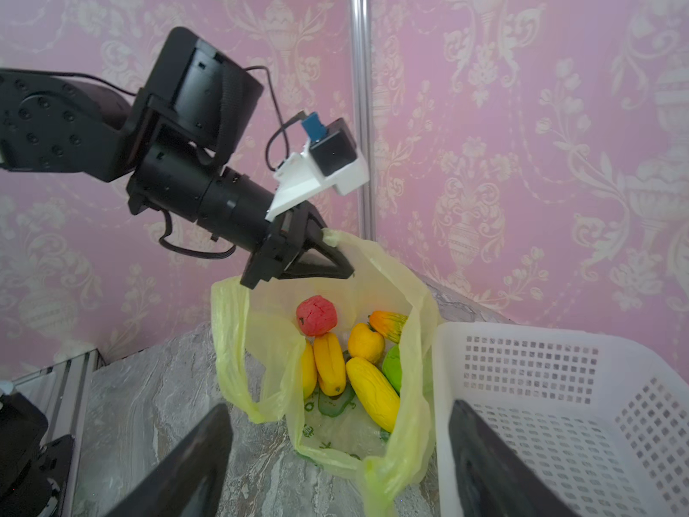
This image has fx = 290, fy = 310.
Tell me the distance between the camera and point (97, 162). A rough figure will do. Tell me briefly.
About 198 mm.
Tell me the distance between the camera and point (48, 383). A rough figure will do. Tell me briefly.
About 534 mm.
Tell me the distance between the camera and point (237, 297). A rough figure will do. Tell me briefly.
About 279 mm.
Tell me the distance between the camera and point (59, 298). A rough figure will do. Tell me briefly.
About 547 mm.
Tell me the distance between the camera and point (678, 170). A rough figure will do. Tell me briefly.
About 368 mm.
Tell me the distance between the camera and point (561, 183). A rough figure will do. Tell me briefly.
About 474 mm.
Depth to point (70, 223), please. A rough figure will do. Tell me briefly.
522 mm from the camera.
